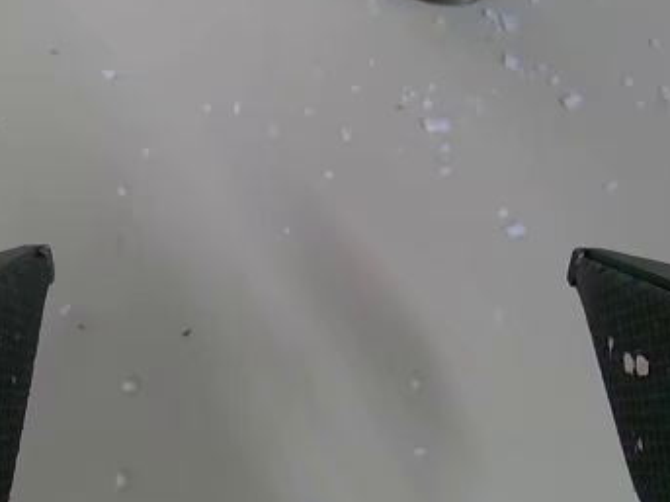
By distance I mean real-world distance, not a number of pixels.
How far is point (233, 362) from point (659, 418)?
0.329 ft

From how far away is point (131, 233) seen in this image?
0.18 m

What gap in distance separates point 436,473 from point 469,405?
0.059ft

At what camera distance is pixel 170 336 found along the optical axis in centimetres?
17.0

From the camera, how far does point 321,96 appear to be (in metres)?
0.21

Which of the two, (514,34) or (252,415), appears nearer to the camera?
(252,415)

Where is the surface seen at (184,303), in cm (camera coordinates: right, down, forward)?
(-3.4, 1.2, 17.4)

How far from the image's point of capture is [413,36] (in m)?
0.24

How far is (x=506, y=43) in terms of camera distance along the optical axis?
24.6 centimetres

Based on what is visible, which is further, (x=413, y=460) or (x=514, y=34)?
(x=514, y=34)

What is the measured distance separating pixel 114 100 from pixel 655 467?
0.15 metres

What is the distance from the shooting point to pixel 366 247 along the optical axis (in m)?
0.19

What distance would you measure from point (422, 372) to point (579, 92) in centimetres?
11.1

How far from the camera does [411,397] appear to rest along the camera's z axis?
0.584 feet

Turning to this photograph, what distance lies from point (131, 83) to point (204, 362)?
3.13 inches

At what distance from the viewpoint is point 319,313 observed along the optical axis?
0.598 feet

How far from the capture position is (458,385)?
182mm

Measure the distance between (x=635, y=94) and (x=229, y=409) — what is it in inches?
6.43

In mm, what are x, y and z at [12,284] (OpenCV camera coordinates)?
(-38, 4, 88)

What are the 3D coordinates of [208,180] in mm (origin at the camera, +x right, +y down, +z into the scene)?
(-32, -18, 192)
